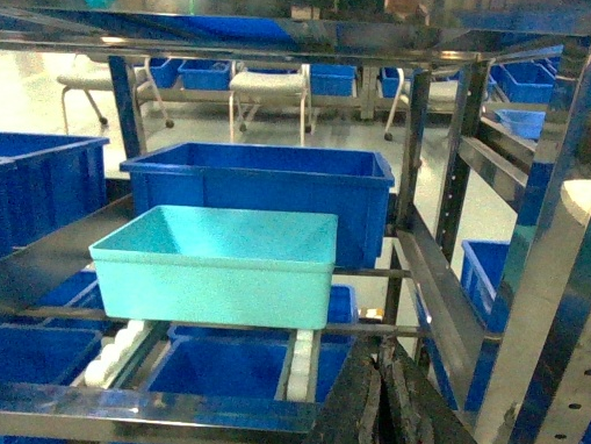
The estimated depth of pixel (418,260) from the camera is 33.6 in.
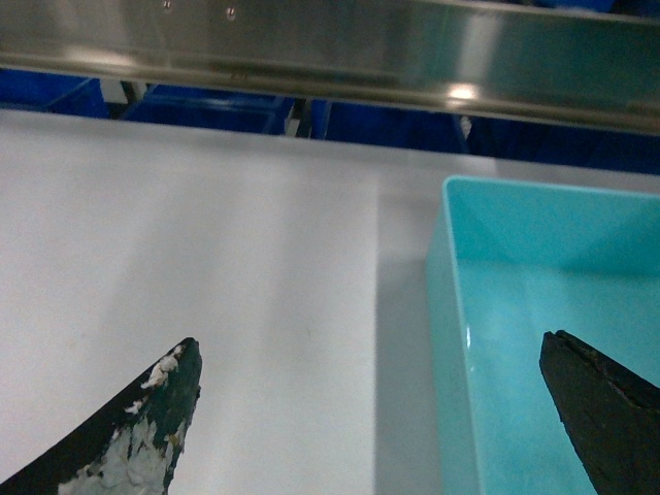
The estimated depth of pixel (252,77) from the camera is 15.9 in.
